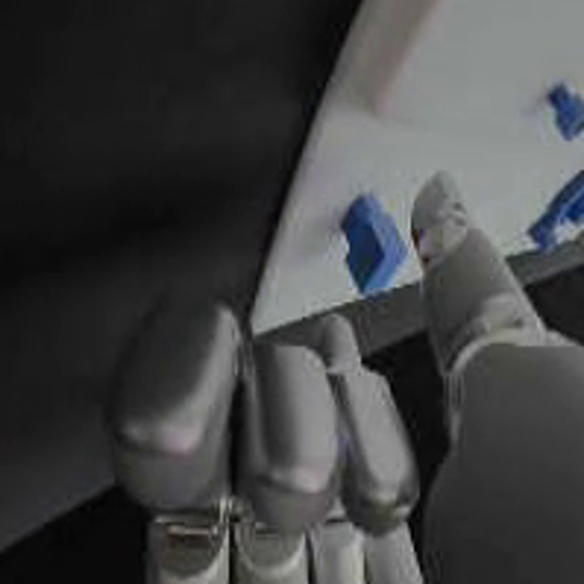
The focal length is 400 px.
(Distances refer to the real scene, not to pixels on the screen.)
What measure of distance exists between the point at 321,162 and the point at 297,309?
0.086 metres

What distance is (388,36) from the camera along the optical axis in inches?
3.43

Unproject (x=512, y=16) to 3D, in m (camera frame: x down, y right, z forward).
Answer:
(-0.059, 0.049, 0.083)

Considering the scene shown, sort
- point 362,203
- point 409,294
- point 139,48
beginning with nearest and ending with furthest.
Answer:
point 139,48
point 362,203
point 409,294

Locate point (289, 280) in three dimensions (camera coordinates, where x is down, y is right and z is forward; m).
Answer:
(-0.004, -0.001, 0.175)

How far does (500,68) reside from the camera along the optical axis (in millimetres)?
99

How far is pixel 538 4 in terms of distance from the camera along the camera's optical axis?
0.266 feet

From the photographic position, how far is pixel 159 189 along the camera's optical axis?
0.371 ft

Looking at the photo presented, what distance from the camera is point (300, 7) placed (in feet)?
0.290

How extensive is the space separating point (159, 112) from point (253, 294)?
0.296 feet

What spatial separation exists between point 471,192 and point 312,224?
9.1 centimetres

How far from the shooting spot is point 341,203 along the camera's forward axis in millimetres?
148

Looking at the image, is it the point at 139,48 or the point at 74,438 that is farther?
the point at 74,438

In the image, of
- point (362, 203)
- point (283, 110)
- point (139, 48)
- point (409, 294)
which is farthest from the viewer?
point (409, 294)

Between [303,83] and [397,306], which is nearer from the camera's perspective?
[303,83]

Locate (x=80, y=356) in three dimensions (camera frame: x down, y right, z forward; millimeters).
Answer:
(16, -83, 149)

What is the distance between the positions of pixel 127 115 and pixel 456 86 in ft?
0.270

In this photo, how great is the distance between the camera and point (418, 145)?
139 mm

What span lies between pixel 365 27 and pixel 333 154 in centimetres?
3.7

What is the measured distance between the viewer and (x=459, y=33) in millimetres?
84

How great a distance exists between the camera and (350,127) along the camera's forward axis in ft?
0.387

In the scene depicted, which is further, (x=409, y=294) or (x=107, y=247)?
(x=409, y=294)

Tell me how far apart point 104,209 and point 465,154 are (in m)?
0.134
